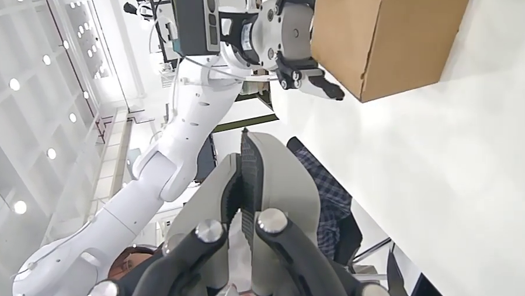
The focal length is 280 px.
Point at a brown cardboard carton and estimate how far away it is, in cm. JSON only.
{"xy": [386, 27], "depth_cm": 18.5}
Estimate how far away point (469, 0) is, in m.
0.192
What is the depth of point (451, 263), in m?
0.274
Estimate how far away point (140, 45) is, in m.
5.767
